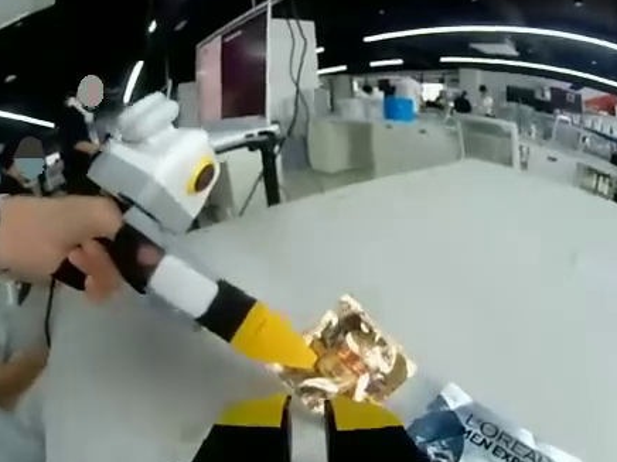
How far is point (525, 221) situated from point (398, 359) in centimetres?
40.9

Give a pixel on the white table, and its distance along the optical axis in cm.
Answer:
(527, 264), 28.6 cm

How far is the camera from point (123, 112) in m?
0.154

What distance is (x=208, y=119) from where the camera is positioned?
0.677 meters

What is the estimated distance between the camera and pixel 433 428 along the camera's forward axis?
134mm

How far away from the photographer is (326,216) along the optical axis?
1.501 ft

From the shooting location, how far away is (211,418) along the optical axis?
0.155 meters

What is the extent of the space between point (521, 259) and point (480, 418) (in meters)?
0.244

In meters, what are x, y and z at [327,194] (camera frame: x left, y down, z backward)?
(-0.036, -0.071, -0.571)

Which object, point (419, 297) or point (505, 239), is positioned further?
point (505, 239)

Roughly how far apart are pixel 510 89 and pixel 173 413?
5373mm

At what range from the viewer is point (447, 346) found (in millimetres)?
196

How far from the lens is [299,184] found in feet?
11.012

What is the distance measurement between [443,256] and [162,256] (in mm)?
294

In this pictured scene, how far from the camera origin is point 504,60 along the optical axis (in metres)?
3.524

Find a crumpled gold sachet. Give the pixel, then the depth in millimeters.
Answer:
(348, 355), 156 millimeters

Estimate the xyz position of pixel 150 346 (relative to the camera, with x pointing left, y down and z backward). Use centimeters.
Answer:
(13.6, 9.6, -21.8)

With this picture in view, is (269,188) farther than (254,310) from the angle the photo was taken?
Yes

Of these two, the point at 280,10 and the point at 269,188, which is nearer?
the point at 269,188
